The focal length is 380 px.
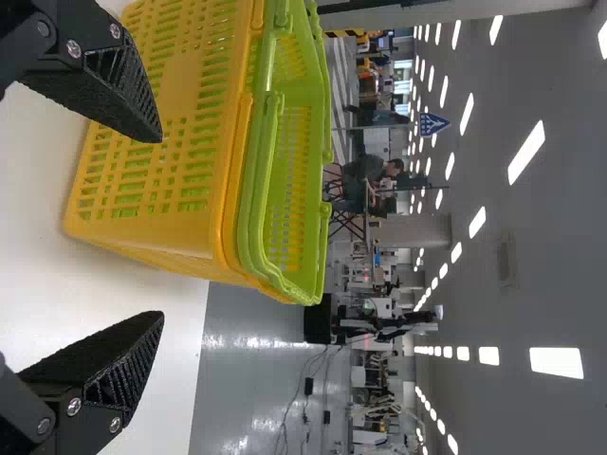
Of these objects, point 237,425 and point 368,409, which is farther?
point 368,409

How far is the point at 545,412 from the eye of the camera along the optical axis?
13.386 ft

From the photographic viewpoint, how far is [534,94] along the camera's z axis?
14.049 ft

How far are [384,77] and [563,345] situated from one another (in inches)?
262.91

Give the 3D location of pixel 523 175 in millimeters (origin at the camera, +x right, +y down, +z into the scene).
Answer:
(2708, -625, 4668)

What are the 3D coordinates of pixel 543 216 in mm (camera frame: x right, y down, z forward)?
(2617, -97, 4109)

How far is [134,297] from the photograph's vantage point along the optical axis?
0.445m

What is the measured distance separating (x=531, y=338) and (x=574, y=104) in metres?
2.721

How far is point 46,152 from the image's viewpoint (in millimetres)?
334

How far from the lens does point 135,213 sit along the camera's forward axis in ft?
1.042

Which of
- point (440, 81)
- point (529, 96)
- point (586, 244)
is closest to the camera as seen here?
point (586, 244)

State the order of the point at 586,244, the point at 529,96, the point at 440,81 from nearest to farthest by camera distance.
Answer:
the point at 586,244, the point at 529,96, the point at 440,81

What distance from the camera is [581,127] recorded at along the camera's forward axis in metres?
3.305

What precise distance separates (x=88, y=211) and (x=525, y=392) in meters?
5.624

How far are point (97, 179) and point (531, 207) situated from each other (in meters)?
4.983

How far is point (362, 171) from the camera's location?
16.033 ft

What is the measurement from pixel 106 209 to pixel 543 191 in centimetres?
470.3

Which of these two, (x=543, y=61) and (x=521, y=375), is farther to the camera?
(x=521, y=375)

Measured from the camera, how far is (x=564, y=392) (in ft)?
12.034

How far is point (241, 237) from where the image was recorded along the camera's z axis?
26.1 cm

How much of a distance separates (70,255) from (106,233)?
0.212 feet

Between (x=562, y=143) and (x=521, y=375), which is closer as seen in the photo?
(x=562, y=143)

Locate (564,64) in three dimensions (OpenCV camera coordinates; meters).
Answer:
(2.484, -1.557, 3.577)
